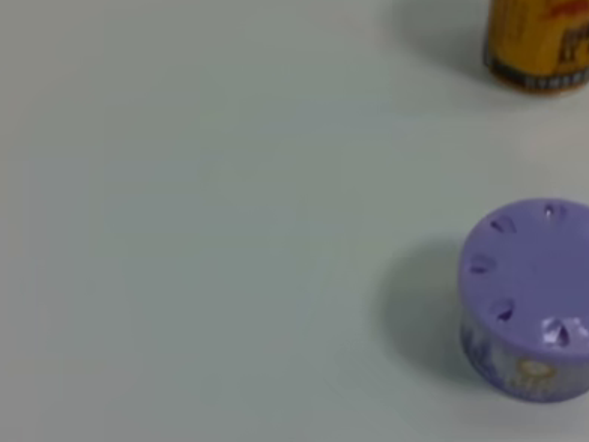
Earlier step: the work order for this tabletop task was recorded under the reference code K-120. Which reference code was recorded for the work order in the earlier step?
Reference code K-120.
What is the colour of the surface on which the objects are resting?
The surface is a pale greyish white.
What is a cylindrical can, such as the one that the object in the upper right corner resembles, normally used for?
A can of this kind is normally used to store a product such as food or drink.
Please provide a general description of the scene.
The image shows a plain, pale surface, most of which is empty. A round container with a vented purple lid sits at the right edge, and part of a yellow or orange can-like object with dark markings is visible in the upper right corner. The image is somewhat blurry, and both objects are cut off by its edges.
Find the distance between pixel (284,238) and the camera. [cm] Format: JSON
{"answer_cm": 45.4}
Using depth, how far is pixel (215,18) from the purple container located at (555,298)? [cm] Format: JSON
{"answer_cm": 29.2}
